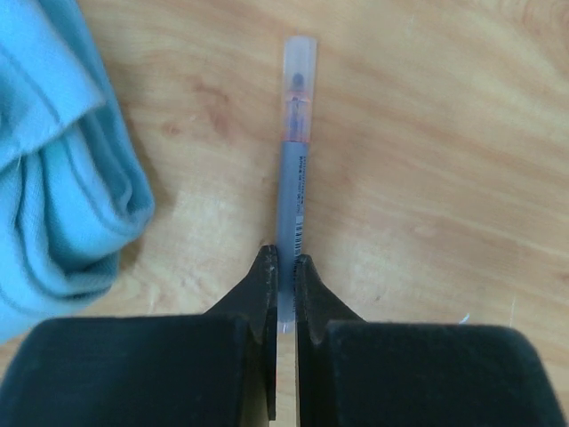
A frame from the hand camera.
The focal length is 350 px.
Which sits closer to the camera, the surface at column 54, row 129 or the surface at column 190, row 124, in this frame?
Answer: surface at column 54, row 129
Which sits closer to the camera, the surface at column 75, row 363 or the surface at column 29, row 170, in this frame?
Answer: surface at column 75, row 363
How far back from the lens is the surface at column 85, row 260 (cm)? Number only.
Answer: 12.2
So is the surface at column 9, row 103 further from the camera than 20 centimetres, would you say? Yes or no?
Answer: No
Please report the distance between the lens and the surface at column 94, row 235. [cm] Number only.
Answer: 11.7
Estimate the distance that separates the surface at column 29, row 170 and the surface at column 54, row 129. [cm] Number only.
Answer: 1.7
